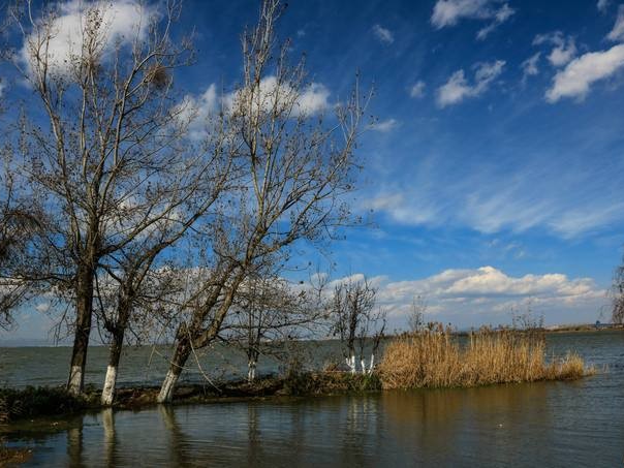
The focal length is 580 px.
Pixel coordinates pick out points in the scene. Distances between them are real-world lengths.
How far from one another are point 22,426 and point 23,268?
4.02m

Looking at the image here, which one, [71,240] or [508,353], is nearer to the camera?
[71,240]

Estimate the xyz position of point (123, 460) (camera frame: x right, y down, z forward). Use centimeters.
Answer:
(-305, 366, 935)

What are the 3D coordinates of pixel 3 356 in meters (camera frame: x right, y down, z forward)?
(-27.04, 10.79, 50.86)

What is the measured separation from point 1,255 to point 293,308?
24.7 ft

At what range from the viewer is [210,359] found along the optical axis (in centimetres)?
3798

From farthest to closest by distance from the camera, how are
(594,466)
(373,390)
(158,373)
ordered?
(158,373) > (373,390) > (594,466)

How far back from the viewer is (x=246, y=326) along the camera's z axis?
16130 mm

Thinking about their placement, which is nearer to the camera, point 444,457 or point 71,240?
point 444,457

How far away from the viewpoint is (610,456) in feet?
31.3

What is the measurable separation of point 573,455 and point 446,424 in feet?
11.2

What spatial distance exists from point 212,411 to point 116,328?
3.56 metres

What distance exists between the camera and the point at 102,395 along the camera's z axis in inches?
641

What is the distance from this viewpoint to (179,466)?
28.9ft

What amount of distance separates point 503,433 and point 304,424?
4.34m

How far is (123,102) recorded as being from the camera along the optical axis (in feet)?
53.7

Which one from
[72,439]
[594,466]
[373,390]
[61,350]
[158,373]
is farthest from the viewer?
[61,350]

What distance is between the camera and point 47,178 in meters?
15.3

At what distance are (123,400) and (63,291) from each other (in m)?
3.90

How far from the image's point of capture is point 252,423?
13.3m

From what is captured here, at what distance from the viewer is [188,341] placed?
54.0ft

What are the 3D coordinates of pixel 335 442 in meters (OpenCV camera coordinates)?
(0.44, 3.91, 10.81)

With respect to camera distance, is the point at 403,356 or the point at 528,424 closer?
the point at 528,424
